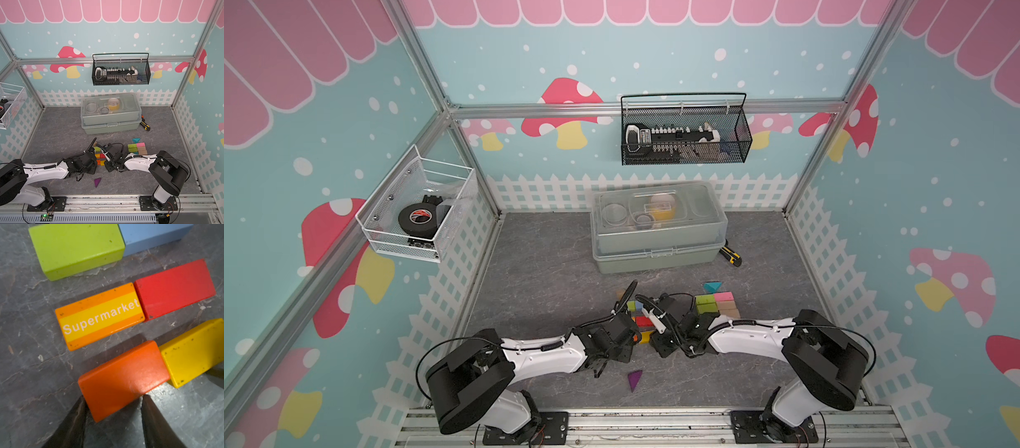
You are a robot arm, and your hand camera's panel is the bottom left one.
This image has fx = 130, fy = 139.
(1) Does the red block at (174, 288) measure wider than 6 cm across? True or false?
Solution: False
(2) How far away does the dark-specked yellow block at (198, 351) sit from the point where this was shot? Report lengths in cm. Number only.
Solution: 9.7
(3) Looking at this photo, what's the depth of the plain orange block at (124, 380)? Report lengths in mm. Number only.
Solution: 87
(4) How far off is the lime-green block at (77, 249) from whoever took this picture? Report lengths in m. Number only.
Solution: 0.088
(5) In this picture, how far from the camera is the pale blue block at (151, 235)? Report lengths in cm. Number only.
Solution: 9.5
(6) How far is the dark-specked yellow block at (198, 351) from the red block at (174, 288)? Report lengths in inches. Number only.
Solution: 1.9
